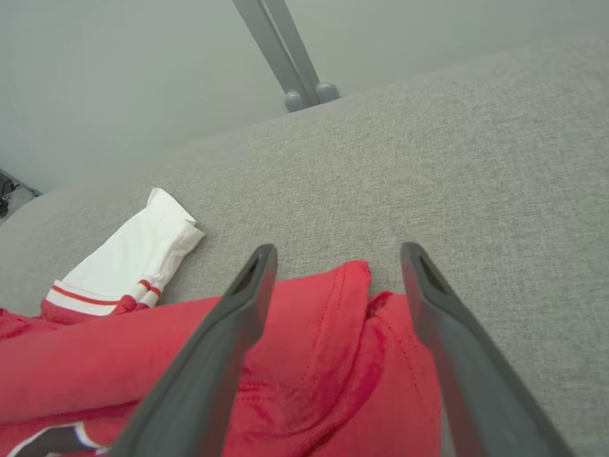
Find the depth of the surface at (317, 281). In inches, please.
6.4 in

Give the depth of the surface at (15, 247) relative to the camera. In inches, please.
16.6 in

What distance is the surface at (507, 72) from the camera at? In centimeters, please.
22.3 cm

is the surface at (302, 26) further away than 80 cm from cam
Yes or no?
no

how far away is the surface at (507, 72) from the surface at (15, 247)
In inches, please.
23.1 in

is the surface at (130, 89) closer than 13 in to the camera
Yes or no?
no

